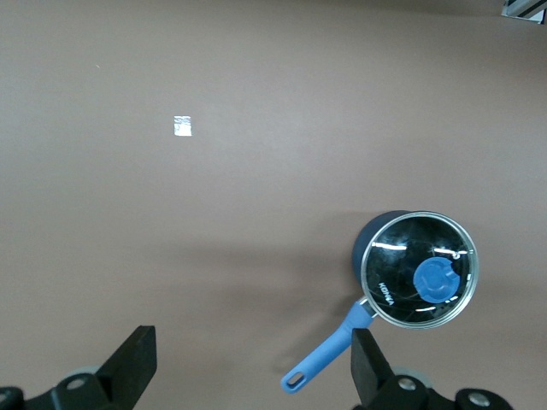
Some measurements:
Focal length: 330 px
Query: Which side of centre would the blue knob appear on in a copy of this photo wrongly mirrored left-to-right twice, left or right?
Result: Right
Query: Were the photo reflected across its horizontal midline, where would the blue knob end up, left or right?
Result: Right
